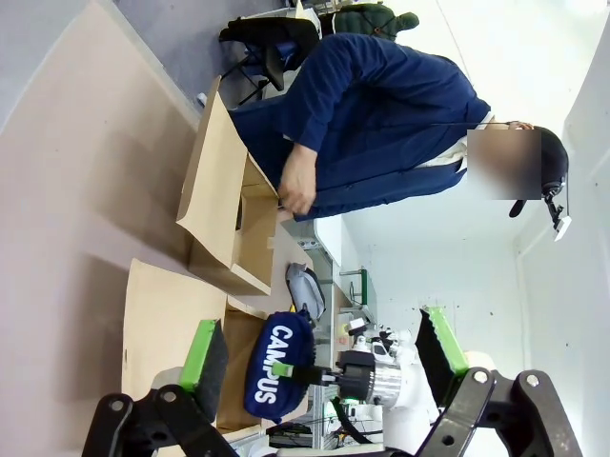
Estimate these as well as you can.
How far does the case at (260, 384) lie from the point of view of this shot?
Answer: Roughly 22.8 inches.
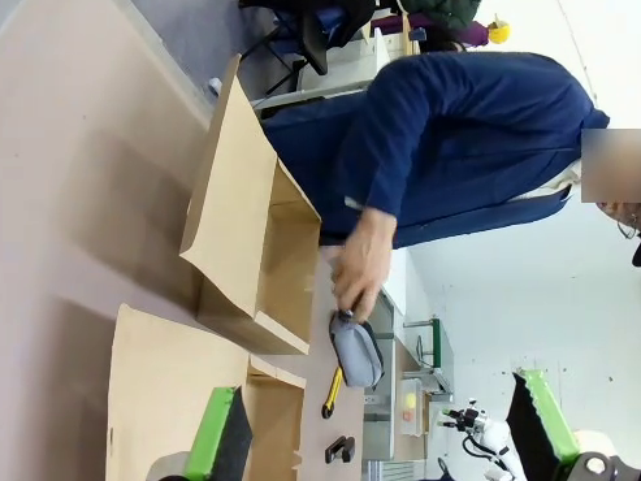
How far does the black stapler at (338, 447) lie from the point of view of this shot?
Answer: Roughly 39.6 inches.
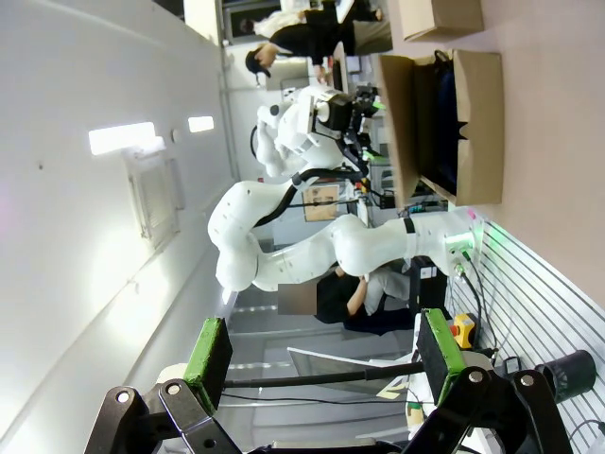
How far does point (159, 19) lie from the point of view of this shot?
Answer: Roughly 118.0 inches.
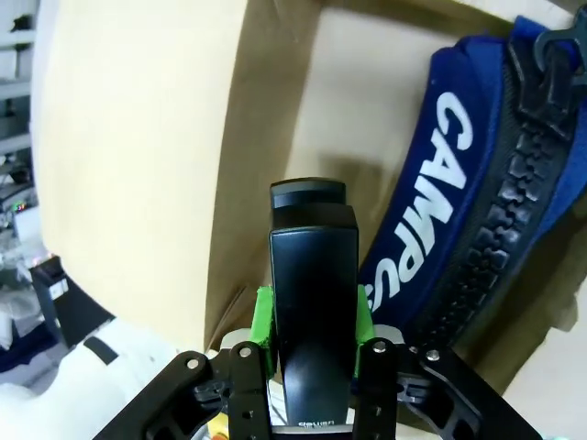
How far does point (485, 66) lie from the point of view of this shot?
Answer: Roughly 4.3 inches.
